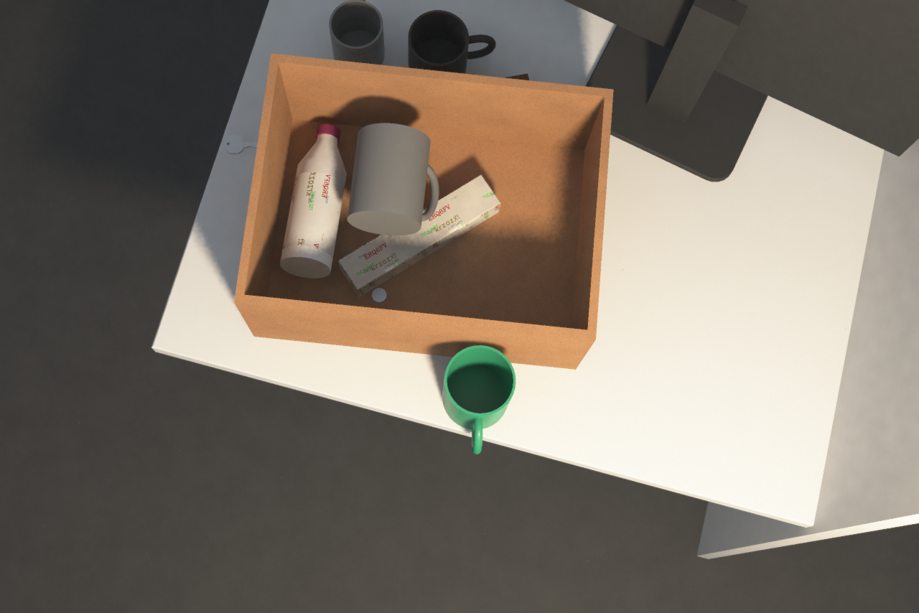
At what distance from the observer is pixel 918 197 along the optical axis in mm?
1383

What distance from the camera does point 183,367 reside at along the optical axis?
2080 mm

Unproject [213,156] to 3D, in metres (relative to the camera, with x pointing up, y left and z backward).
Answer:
(0.273, 0.447, -2.177)

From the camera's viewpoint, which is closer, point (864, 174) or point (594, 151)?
point (594, 151)

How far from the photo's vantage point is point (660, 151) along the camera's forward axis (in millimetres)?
1549

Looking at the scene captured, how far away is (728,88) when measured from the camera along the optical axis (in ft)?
5.165

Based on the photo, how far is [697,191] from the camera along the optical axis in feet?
5.079

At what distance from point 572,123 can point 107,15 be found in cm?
114.8

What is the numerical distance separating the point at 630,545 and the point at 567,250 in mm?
718

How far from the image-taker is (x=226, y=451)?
2.047m

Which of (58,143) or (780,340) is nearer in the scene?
(780,340)

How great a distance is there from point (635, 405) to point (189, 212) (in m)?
1.014

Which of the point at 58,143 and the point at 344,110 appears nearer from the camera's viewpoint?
the point at 344,110

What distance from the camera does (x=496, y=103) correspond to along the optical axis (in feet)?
4.720

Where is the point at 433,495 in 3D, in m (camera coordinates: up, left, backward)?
(-0.322, 0.045, -2.041)

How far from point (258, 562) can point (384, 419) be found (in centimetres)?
31.8

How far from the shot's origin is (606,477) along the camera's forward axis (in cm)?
206.0
